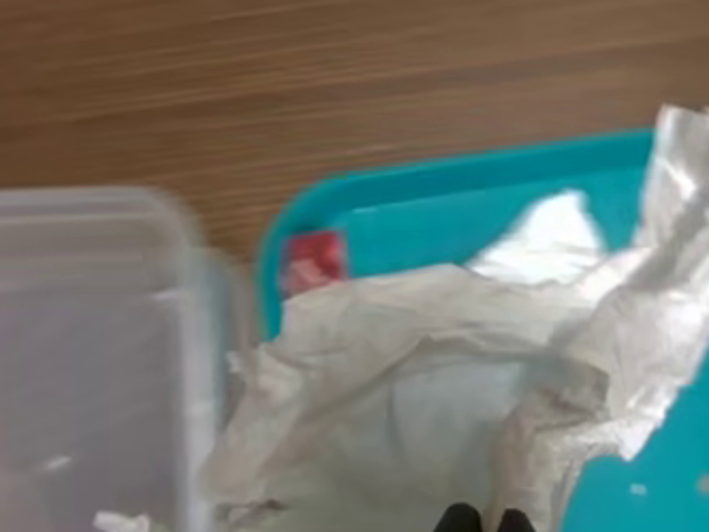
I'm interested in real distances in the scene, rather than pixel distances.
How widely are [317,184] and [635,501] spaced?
0.682 feet

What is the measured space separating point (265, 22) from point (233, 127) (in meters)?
0.06

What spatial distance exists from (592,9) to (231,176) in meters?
0.20

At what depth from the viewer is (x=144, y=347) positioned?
1.122 ft

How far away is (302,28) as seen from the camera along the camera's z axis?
1.202 ft

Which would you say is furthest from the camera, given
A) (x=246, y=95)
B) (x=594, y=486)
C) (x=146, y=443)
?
(x=246, y=95)

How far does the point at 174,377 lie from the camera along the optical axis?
1.108 feet

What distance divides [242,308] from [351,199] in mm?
71

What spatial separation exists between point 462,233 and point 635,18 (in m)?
0.15

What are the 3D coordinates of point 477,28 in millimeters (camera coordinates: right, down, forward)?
(63, -121, 354)

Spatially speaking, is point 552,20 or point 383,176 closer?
point 383,176

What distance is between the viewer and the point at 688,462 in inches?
11.71

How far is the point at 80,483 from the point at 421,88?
244 millimetres

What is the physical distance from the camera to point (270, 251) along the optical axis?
0.33 metres

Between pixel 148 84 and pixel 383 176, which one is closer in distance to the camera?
pixel 383 176

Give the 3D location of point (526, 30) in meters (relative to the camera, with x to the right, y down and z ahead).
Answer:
(0.088, -0.121, 0.351)

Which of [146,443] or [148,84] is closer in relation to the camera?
[146,443]

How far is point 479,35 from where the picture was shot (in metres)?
0.35

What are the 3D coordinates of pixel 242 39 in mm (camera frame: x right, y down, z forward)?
(-54, -114, 370)

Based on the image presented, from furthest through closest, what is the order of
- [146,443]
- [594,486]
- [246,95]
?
[246,95] → [146,443] → [594,486]

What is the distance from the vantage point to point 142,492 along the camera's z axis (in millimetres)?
331

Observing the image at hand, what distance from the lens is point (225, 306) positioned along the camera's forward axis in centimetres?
33.3

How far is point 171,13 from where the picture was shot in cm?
37.7
